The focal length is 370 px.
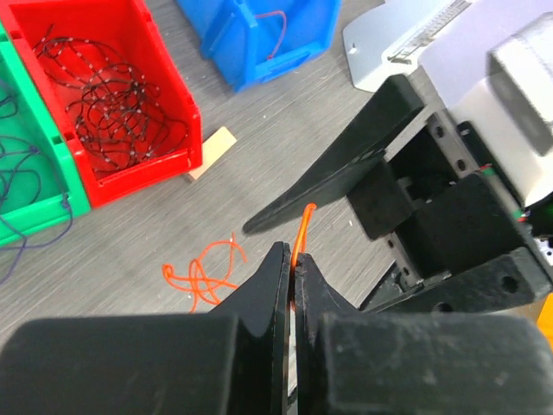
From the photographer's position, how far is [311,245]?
50.5cm

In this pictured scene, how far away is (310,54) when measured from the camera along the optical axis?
19.33 inches

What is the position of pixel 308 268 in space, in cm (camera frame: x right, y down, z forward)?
(0.9, 1.8, 11.1)

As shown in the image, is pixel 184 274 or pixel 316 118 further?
pixel 316 118

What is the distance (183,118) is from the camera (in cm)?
39.0

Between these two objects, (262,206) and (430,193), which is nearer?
(430,193)

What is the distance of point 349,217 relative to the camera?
1.787 ft

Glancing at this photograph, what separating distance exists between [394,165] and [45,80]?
0.288 meters

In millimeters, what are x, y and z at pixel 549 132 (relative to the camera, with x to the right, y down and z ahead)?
(96, -26, 124)

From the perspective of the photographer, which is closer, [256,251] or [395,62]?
[256,251]

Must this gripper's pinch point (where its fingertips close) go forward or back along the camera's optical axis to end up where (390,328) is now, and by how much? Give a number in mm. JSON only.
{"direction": "back", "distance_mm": 116}

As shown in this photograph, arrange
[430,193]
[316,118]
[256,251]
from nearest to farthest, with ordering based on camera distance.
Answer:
[430,193]
[256,251]
[316,118]

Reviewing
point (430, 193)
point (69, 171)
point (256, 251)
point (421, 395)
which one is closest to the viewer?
point (421, 395)

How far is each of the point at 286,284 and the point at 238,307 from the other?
21 mm

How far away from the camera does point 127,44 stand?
0.411m

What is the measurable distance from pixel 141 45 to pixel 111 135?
0.321 ft

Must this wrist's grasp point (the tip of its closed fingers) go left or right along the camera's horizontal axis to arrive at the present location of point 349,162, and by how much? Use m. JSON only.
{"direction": "right", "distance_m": 0.032}

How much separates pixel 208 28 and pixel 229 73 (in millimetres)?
55

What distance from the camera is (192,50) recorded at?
470mm

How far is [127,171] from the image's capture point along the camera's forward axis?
367 millimetres

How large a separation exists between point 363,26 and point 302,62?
13.8cm

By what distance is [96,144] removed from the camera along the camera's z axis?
0.399 metres

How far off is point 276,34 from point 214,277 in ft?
1.146

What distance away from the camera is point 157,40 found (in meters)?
0.369

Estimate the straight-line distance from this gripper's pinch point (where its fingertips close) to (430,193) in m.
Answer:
0.101

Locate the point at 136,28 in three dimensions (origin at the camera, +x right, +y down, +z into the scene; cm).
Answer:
(-14.0, -17.8, 38.0)

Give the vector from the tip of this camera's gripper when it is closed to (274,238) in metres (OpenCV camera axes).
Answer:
(-0.008, 0.021, 0.331)
